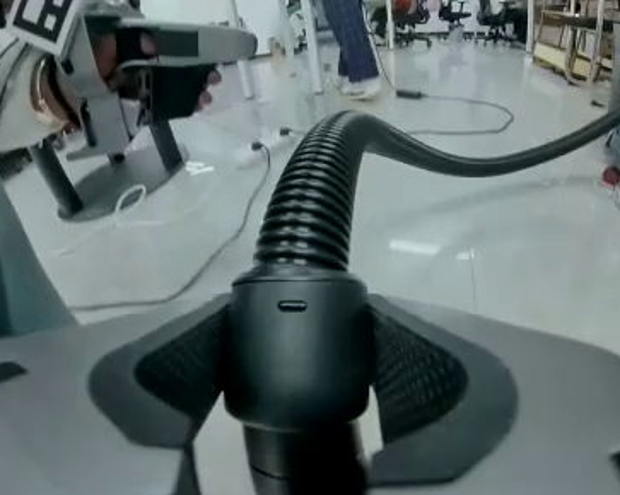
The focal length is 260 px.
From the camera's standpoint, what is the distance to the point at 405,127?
0.84m

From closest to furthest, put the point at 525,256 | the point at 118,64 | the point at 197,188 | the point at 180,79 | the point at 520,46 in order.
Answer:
the point at 118,64 → the point at 180,79 → the point at 525,256 → the point at 197,188 → the point at 520,46

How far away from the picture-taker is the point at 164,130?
0.80 meters

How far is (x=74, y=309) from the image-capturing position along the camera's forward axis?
0.45m

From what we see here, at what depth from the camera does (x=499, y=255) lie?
0.43 meters

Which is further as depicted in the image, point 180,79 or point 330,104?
point 330,104

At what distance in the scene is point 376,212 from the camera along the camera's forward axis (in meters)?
0.55

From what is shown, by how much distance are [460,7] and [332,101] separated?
5.24 m

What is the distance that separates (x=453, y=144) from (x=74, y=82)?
88.6 cm

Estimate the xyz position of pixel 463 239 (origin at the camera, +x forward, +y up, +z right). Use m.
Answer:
(0.466, 0.002, 0.292)

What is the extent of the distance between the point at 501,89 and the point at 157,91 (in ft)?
5.41

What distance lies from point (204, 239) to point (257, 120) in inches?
31.70

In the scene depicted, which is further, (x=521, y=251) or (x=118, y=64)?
(x=521, y=251)

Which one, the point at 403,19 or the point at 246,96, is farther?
the point at 403,19

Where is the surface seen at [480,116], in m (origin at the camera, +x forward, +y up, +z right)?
(0.836, 0.474, 0.695)

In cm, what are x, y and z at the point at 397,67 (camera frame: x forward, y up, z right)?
(170.1, 141.4, 74.5)

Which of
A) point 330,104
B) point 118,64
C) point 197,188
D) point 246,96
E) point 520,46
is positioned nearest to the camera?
point 118,64

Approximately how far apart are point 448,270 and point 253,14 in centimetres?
597.3

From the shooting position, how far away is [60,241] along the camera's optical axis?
0.61 metres

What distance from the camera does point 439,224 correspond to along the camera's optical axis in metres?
0.50

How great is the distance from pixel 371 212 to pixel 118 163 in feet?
3.69

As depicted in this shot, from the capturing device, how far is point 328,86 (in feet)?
4.77

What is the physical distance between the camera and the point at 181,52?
137mm
